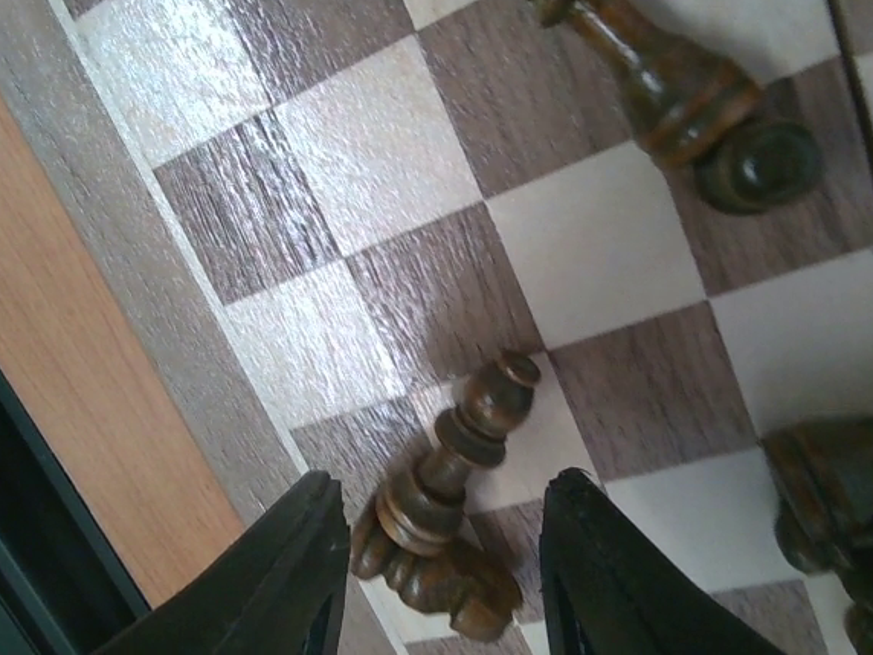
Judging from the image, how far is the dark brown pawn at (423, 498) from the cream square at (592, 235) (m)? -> around 0.059 metres
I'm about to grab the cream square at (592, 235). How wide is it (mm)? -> around 29 millimetres
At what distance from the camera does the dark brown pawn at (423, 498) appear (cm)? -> around 11.5 centimetres
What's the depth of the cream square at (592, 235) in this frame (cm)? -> around 10.4 centimetres
